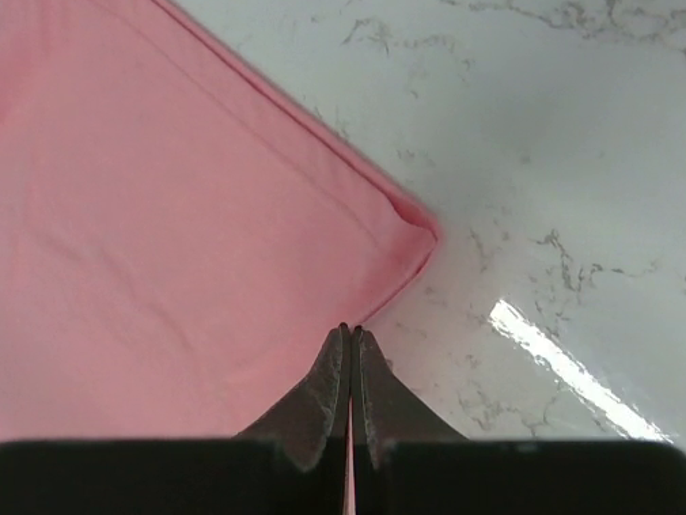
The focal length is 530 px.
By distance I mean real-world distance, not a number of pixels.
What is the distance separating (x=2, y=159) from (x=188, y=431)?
220mm

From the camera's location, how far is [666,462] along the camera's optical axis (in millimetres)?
32

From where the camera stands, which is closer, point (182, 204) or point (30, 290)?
point (182, 204)

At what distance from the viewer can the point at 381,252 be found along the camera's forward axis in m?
0.231

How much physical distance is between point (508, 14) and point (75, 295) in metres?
0.320

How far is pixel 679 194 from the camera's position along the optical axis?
16.8cm

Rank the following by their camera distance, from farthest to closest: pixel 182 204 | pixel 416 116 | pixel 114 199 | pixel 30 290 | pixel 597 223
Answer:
pixel 30 290 > pixel 114 199 > pixel 182 204 > pixel 416 116 > pixel 597 223

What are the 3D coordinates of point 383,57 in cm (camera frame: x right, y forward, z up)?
(1.6, 20.6, 7.7)

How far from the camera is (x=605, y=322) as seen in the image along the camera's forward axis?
19.2cm

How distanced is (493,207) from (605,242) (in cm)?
4.1

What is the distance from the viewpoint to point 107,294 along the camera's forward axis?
1.127 ft

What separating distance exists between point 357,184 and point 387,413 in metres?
0.152

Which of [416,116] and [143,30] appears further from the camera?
[143,30]

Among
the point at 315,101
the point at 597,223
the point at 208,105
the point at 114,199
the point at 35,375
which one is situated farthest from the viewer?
the point at 35,375

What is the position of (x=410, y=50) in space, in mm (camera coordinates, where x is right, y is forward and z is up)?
(26, 200, 78)

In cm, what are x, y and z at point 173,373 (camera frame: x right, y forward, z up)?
(-10.6, 33.3, -7.2)

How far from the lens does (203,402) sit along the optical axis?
0.326 meters

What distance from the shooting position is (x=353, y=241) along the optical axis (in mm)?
237

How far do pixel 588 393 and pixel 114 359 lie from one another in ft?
0.975

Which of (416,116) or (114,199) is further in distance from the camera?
(114,199)

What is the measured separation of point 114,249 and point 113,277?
21 millimetres

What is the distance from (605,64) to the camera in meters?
0.169

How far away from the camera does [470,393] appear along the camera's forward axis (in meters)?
0.229
